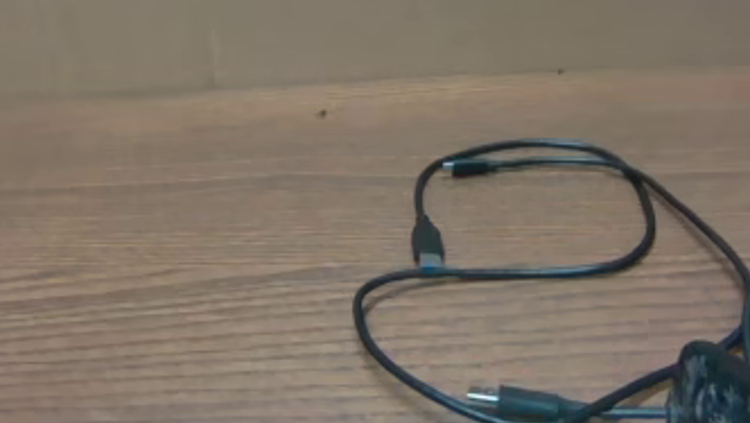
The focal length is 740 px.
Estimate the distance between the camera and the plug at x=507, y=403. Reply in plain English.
Approximately 307 mm.
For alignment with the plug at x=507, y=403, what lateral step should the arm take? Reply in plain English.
Roughly 79 mm right for the plug at x=507, y=403.
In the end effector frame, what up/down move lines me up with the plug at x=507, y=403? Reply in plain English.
Estimate: 170 mm down.
